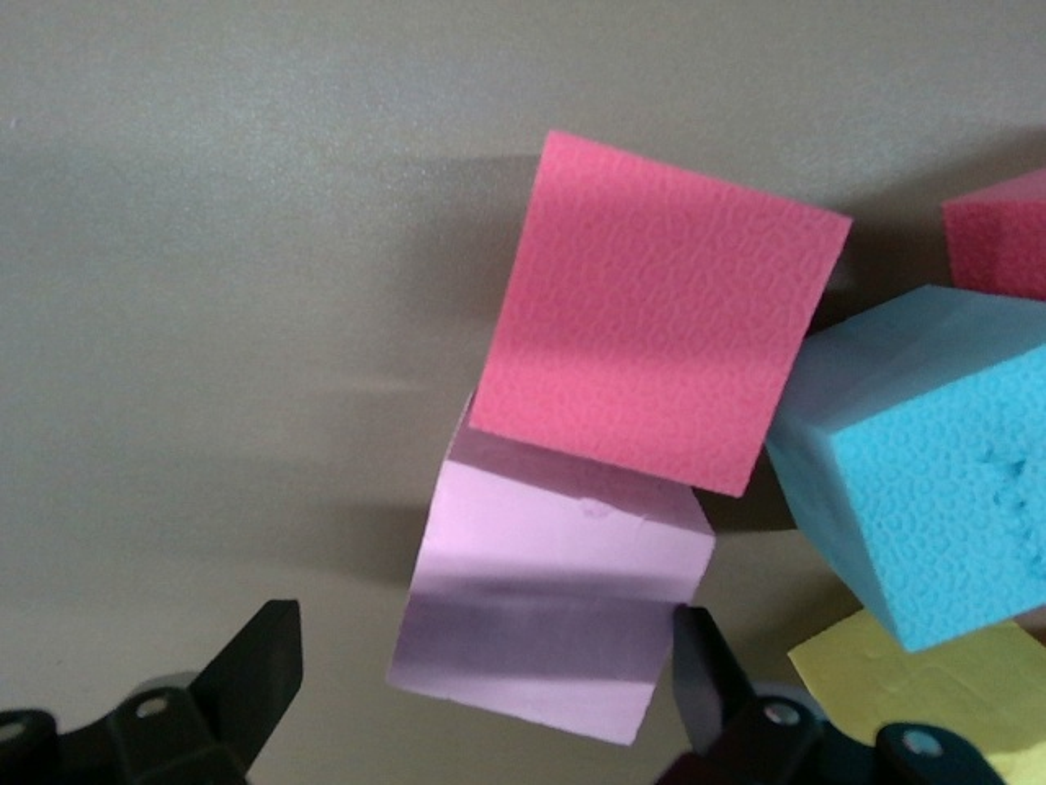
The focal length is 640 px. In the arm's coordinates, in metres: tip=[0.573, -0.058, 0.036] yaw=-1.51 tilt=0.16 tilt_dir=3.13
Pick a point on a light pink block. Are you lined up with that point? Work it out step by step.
Light pink block: at (558, 560)
Spot straight below the gripper: (488, 639)
Gap right in the image ≈ 0.018 m
Gap up in the image ≈ 0.032 m
Image right, in the arm's axes = (cos(yaw), sin(yaw)) = (cos(-1.51), sin(-1.51)) = (0.061, -0.998)
Image up, in the arm's axes = (-sin(yaw), cos(yaw)) = (0.998, 0.061)
Move = gap right × image right + gap up × image up = 0.018 × (0.061, -0.998) + 0.032 × (0.998, 0.061) = (0.033, -0.016) m
Target = tip + move = (0.573, -0.058) + (0.033, -0.016) = (0.606, -0.074) m
Distance to move = √(0.033² + (-0.016)²) = 0.037 m
Lined up (within 0.02 m)? 0.037 ≥ 0.02, so no
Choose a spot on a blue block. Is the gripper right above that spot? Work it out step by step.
Blue block: at (906, 445)
Spot straight below the gripper: (488, 639)
Gap right in the image ≈ 0.089 m
Gap up in the image ≈ 0.059 m
Image right, in the arm's axes = (cos(yaw), sin(yaw)) = (cos(-1.51), sin(-1.51)) = (0.061, -0.998)
Image up, in the arm's axes = (-sin(yaw), cos(yaw)) = (0.998, 0.061)
Move = gap right × image right + gap up × image up = 0.089 × (0.061, -0.998) + 0.059 × (0.998, 0.061) = (0.064, -0.085) m
Target = tip + move = (0.573, -0.058) + (0.064, -0.085) = (0.637, -0.143) m
Distance to move = √(0.064² + (-0.085)²) = 0.106 m
Lined up (within 0.02 m)? 0.106 ≥ 0.02, so no
